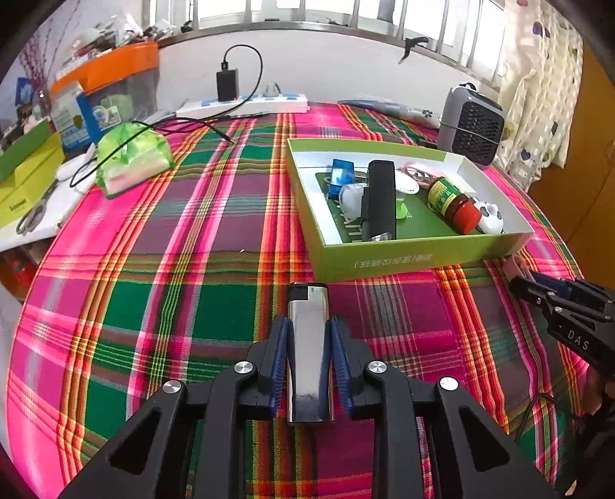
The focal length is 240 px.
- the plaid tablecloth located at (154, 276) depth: 14.2 cm
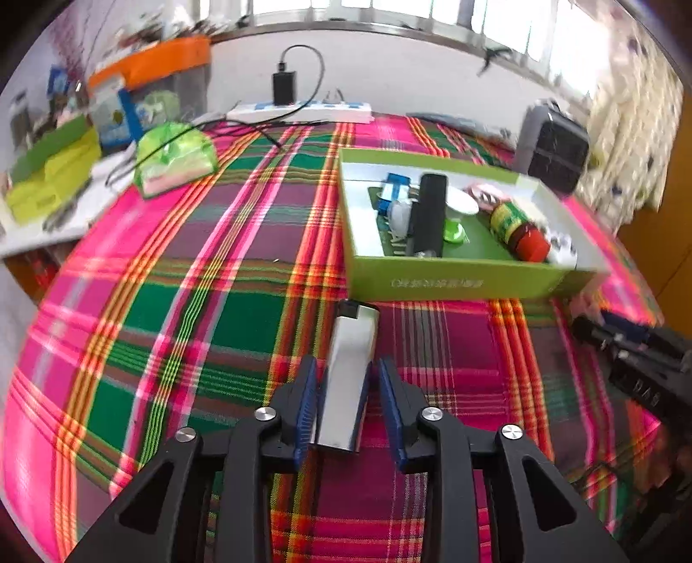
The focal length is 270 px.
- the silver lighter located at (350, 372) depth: 11.8 cm
